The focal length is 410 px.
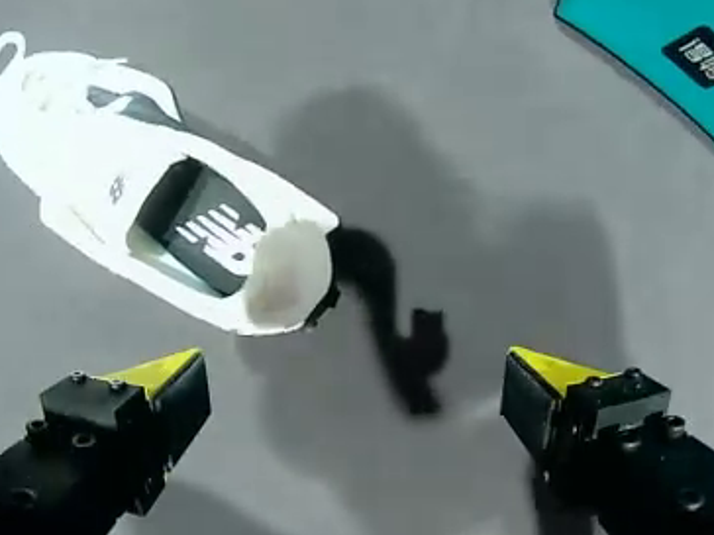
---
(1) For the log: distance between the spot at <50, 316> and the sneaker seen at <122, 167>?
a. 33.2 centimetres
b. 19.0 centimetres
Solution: b
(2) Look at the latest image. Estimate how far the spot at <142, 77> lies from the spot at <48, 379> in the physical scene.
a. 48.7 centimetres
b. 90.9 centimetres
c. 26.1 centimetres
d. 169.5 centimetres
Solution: c
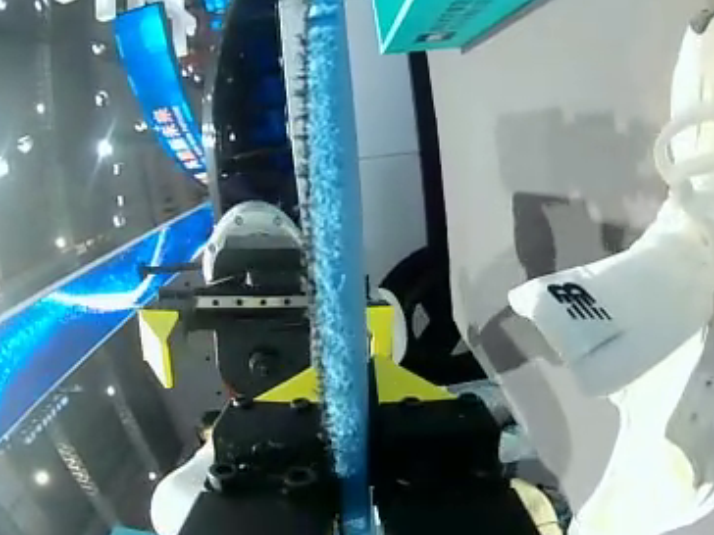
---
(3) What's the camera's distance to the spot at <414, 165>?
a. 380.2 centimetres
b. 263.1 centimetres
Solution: b
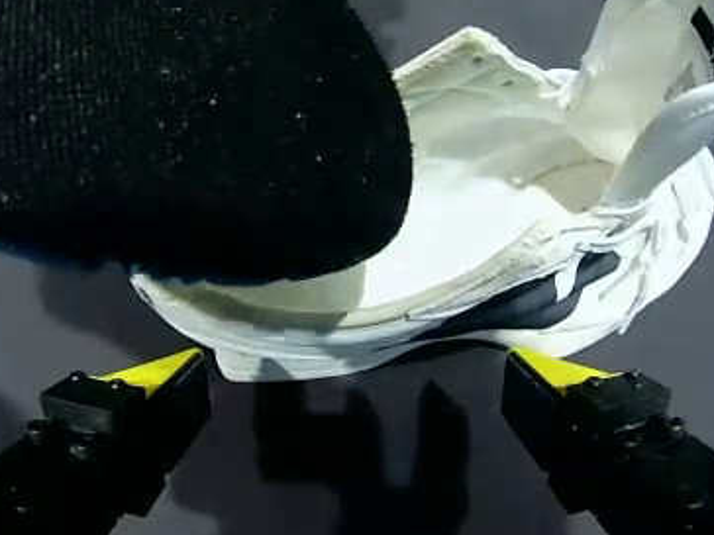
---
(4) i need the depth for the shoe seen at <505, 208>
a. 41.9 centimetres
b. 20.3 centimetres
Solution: b
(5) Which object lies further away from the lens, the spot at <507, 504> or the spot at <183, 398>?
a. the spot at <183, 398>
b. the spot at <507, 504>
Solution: b
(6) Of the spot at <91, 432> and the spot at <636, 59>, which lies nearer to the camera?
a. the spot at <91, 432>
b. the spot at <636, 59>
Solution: a
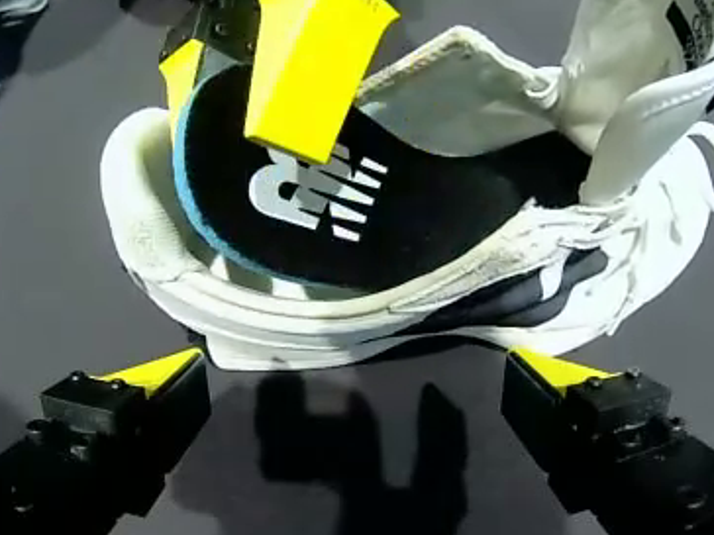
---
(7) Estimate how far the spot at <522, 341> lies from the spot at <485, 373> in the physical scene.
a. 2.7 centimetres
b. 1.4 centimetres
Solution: a
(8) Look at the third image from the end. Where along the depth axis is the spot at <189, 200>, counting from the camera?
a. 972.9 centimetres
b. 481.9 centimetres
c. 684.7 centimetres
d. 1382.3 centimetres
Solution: c
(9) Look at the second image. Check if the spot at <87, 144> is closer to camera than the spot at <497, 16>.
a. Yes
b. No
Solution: b
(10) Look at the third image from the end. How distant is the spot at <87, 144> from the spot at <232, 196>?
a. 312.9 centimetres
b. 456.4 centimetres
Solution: b
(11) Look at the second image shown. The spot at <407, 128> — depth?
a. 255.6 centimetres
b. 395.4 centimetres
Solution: a
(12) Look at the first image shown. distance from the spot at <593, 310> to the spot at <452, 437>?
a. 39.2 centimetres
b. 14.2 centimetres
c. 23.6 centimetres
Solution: b
